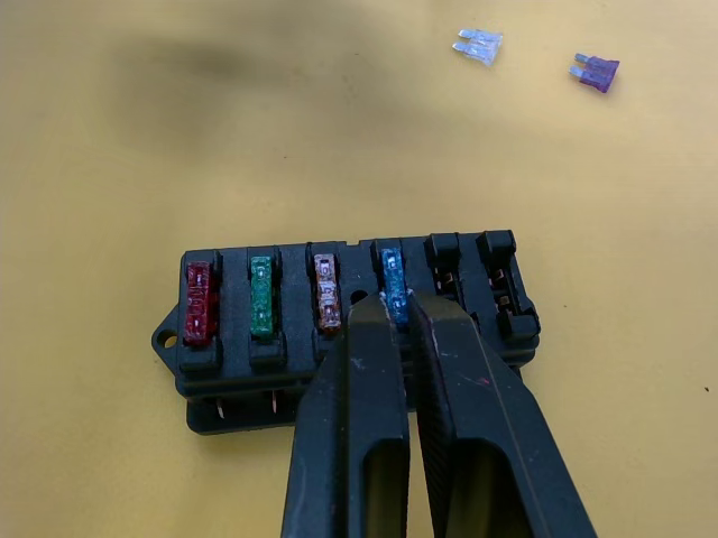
Determine whether the purple fuse @ <596, 72> is narrower than 0.7 cm.

no

I'd like the distance from the camera to the blue fuse @ <393, 272>.

11.4 cm

